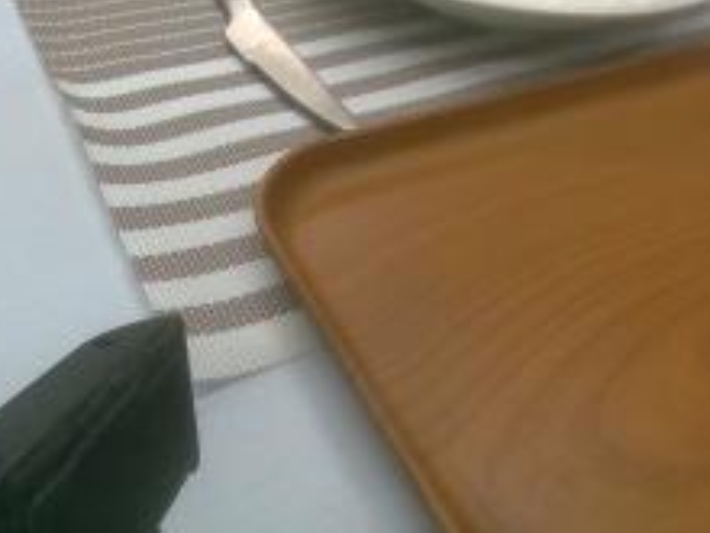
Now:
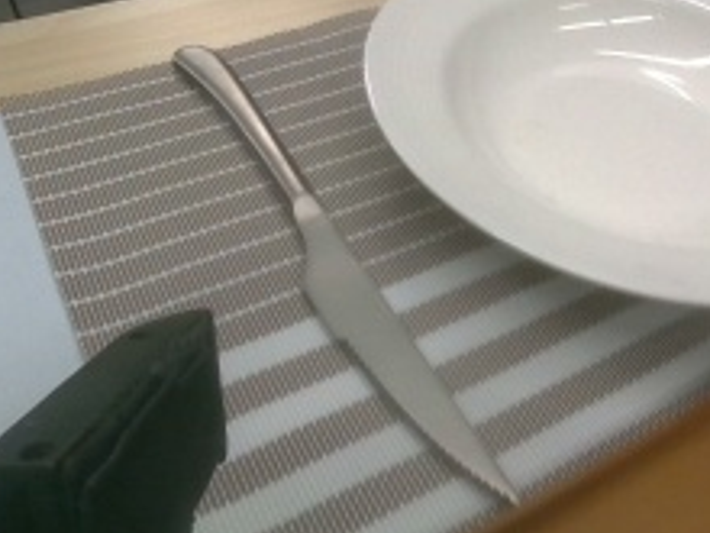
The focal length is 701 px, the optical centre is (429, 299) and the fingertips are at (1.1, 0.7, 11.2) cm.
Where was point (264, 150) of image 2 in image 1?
out of view
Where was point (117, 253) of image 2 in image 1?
[78, 18]
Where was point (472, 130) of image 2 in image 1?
out of view
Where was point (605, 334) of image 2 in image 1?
[472, 74]
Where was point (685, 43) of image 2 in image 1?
out of view
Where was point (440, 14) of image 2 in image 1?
out of view
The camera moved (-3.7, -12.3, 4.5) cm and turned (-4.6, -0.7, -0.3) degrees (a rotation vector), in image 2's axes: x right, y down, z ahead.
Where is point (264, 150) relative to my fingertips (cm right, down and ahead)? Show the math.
Match in image 1: out of view, so can't triangulate
Depth: about 25.9 cm
Right of the camera = (x - centre x) * depth / focal length = (264 - 429) * 25.9 / 701 = -6.1 cm
Down from the camera = (y - centre y) * depth / focal length = (150 - 299) * 25.9 / 701 = -5.5 cm
From the fingertips = (right, down, depth) - fingertips = (-6.1, -5.5, 25.9) - (1.1, 0.7, 11.2) = (-7.2, -6.2, 14.7) cm
Is that point where the fingertips would close? no
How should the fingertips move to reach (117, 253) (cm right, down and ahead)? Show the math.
Match in image 1: (78, 18)
Lens distortion: small
With the camera's turn undone = (78, 18) rotated by (4.6, 0.7, 0.3) degrees = (78, -50)
Disparity in y = -50 - 253 = -303 px
Pixels from centre = -50 - 299 = -349 px
Depth = (focal length * move down - pixels from centre * move ahead) / disparity = (701 * (-12.3) - (-349) * 4.5) / (-303) = (-8622.3 - (-1570.5)) / (-303) = -7051.8 / (-303) = 23.3 cm
Right of the camera = (x - centre x) * depth / focal length = (117 - 429) * 23.3 / 701 = -10.4 cm
Down from the camera = (y - centre y) * depth / focal length = (253 - 299) * 23.3 / 701 = -1.5 cm
From the fingertips = (right, down, depth) - fingertips = (-10.4, -1.5, 23.3) - (1.1, 0.7, 11.2) = (-11.5, -2.2, 12.1) cm
Is that point where the fingertips would close? no
